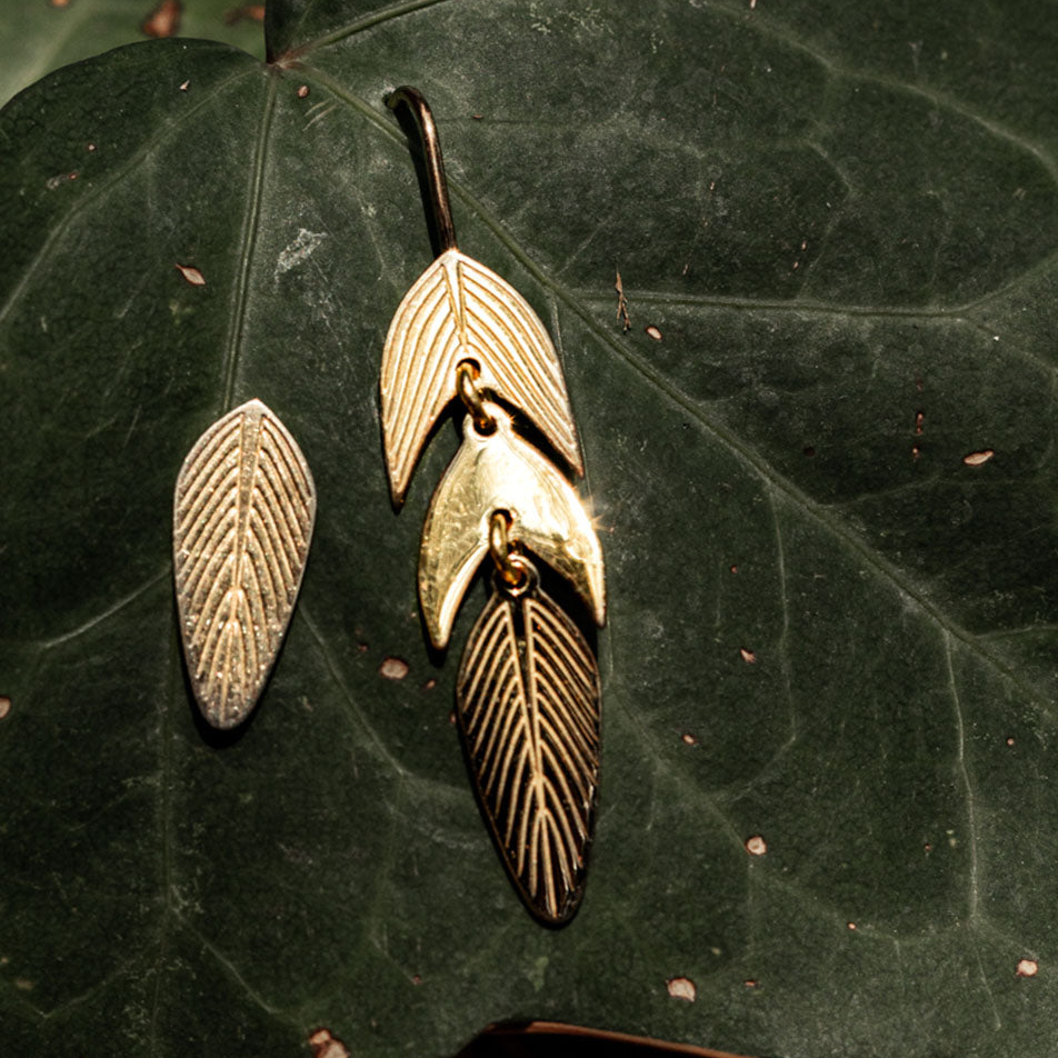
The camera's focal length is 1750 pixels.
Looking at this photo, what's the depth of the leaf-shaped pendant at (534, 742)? 10.5 centimeters, roughly.
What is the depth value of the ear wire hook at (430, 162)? The camera is 10.3 centimeters from the ear wire hook at (430, 162).
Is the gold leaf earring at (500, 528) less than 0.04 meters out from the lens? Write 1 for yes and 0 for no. 0
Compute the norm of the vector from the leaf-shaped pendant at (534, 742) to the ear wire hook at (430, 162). About 3.5 centimeters, straight-line.
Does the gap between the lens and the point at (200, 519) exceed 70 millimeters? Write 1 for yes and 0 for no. 1
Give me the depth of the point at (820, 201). Depth: 11.0 centimeters.
